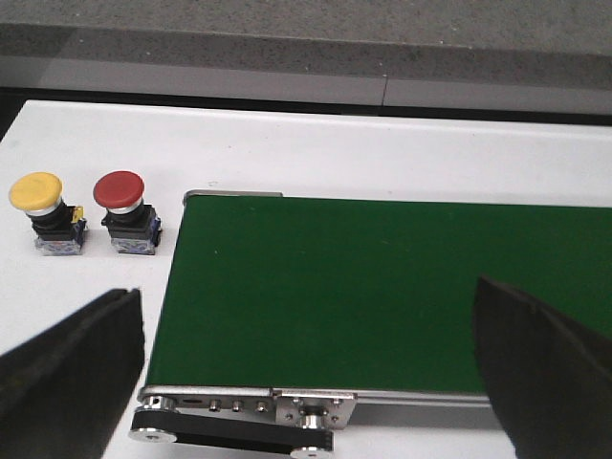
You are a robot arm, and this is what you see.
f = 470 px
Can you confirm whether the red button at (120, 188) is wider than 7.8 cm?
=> Nope
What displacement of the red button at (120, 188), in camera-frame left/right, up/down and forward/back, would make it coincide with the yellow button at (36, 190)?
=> Left: 6.3 cm / down: 0.2 cm / back: 0.4 cm
